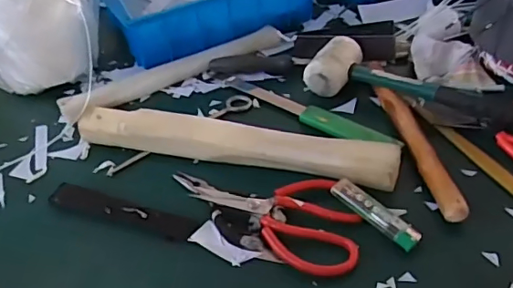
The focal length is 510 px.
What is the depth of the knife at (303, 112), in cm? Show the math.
Edges: (238, 78), (403, 146)
Real size across the view ≈ 20.2 cm
Apparent size = √((403 − 238)² + (146 − 78)²) = 178 px
Depth = focal length × real size / apparent size = 510 × 20.2 / 178 = 57.9 cm
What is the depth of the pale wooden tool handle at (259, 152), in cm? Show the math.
Edges: (78, 122), (399, 168)
Real size across the view ≈ 32.9 cm
Apparent size = √((399 − 78)² + (168 − 122)²) = 324 px
Depth = focal length × real size / apparent size = 510 × 32.9 / 324 = 51.8 cm
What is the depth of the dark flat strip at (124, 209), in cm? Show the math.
Edges: (52, 192), (194, 231)
Real size across the view ≈ 13.7 cm
Apparent size = √((194 − 52)² + (231 − 192)²) = 147 px
Depth = focal length × real size / apparent size = 510 × 13.7 / 147 = 47.5 cm
